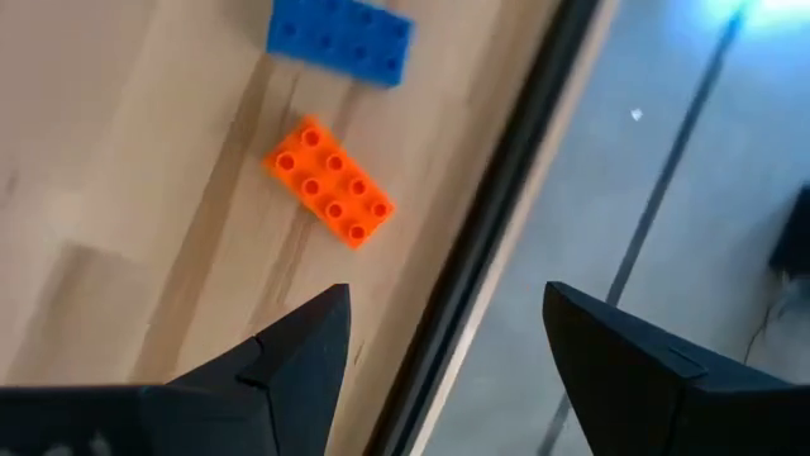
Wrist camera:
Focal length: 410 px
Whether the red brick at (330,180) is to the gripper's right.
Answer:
No.
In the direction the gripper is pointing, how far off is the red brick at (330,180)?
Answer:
The red brick at (330,180) is 4.0 inches ahead.
